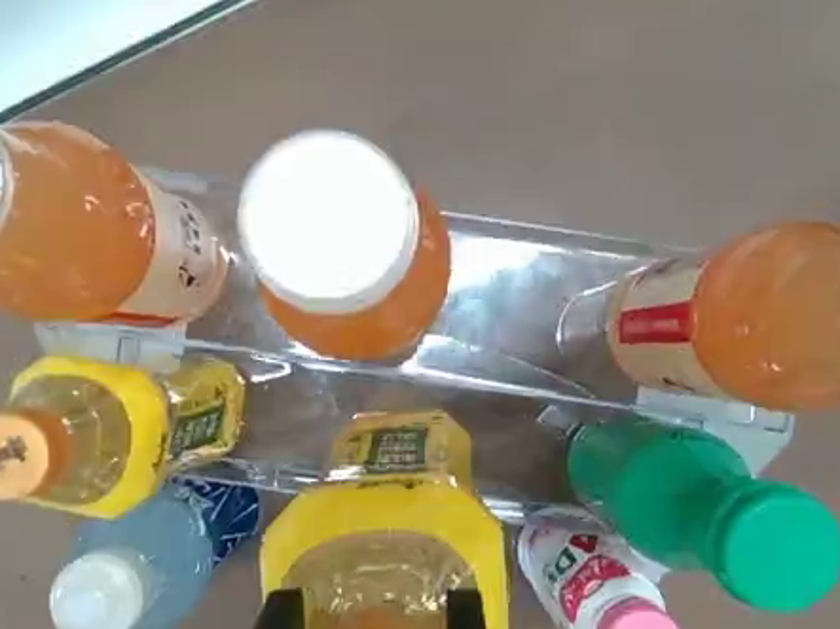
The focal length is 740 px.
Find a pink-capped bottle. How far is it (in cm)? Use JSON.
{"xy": [607, 597], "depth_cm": 37.2}
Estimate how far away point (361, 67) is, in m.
0.533
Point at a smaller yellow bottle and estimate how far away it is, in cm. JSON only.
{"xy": [95, 434], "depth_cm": 25.7}
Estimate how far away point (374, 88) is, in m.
0.533
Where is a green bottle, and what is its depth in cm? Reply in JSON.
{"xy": [702, 510], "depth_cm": 27.8}
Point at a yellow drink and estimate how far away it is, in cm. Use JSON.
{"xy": [382, 550], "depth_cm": 16.8}
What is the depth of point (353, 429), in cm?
31.5
